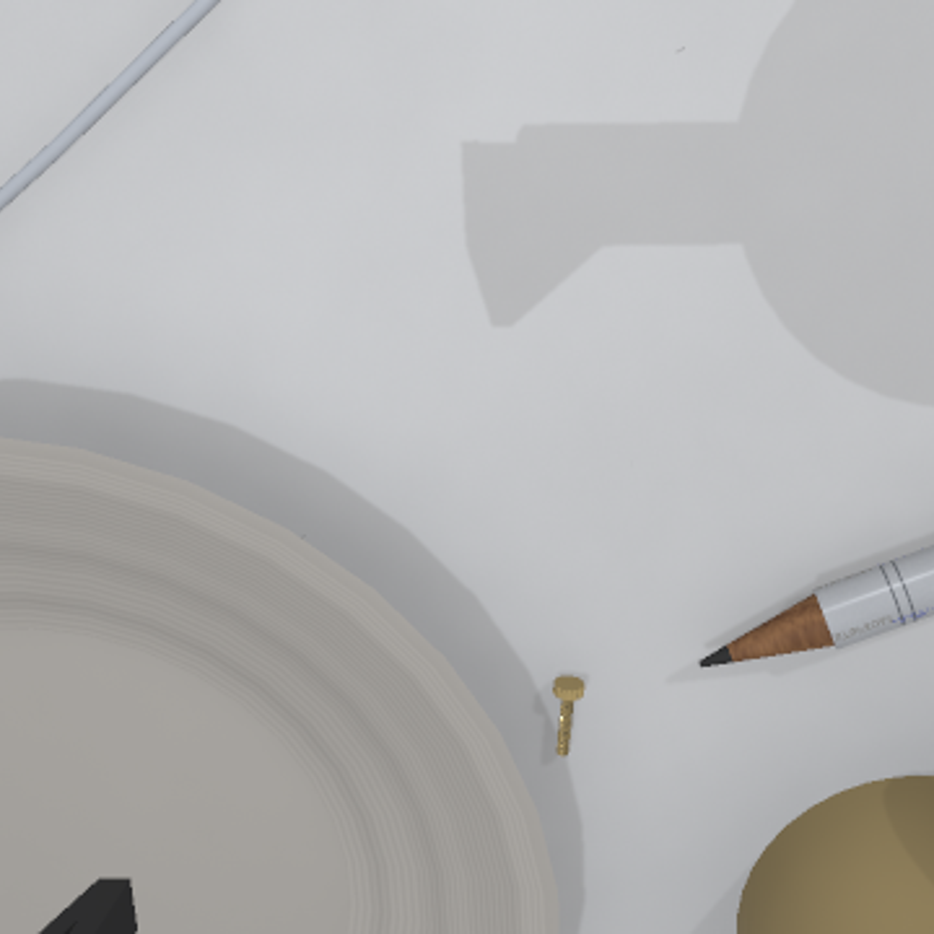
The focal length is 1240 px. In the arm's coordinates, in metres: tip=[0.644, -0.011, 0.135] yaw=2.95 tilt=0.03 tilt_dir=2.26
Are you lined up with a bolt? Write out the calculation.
Bolt: at (566, 694)
Going straight down, the gripper lands at: (594, 451)
Gap right in the image ~ -0.007 m
Gap up in the image ~ -0.055 m
Image right, in the arm's axes = (cos(yaw), sin(yaw)) = (cos(2.95), sin(2.95)) = (-0.982, 0.190)
Image up, in the arm's axes = (-sin(yaw), cos(yaw)) = (-0.190, -0.982)
Move = gap right * image right + gap up * image up = -0.007 * (-0.982, 0.190) + (-0.055) * (-0.190, -0.982) = (0.017, 0.053) m
Goal = tip + move = (0.644, -0.011) + (0.017, 0.053) = (0.661, 0.042) m
Length of the move = sqrt(0.017**2 + 0.053**2) = 0.056 m
Lined up (within 0.02 m)? 0.056 >= 0.02, so no
